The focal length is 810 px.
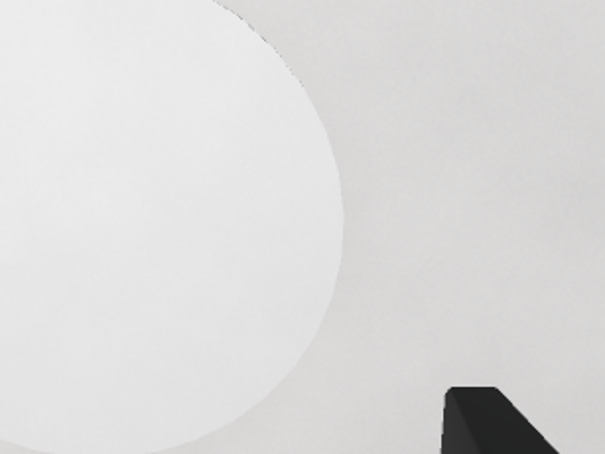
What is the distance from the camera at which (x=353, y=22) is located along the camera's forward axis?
152mm

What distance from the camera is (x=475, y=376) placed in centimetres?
17.2

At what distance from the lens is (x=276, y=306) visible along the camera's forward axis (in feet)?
0.529

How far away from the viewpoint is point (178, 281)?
0.520ft

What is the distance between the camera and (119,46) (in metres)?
0.146

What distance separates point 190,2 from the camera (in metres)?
0.145

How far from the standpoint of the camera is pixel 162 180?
0.503 feet

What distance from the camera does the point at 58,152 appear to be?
15.1 centimetres

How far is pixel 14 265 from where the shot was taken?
156 millimetres
